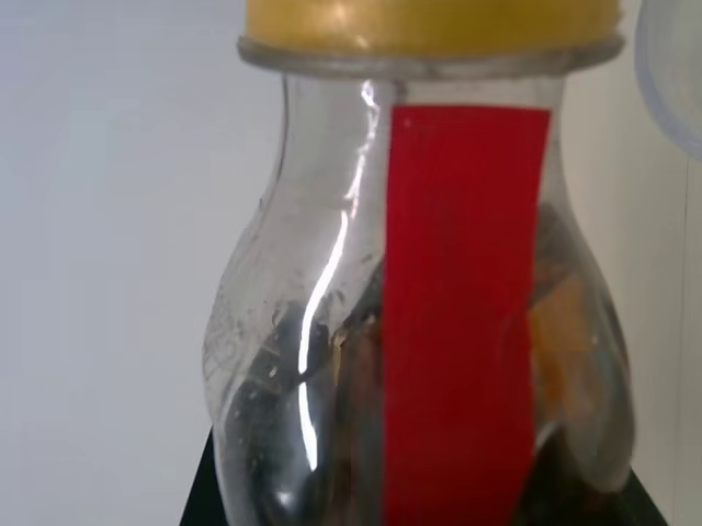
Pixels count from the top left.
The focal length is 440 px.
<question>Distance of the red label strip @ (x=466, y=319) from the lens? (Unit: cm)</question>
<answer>11.7 cm</answer>
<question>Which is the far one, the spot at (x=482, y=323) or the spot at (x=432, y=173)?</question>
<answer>the spot at (x=432, y=173)</answer>
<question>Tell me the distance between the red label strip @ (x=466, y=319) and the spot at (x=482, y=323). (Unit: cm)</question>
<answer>0.4 cm</answer>
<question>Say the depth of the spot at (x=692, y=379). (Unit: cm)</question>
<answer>21.7 cm</answer>
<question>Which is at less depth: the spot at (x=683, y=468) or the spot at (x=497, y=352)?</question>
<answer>the spot at (x=497, y=352)</answer>
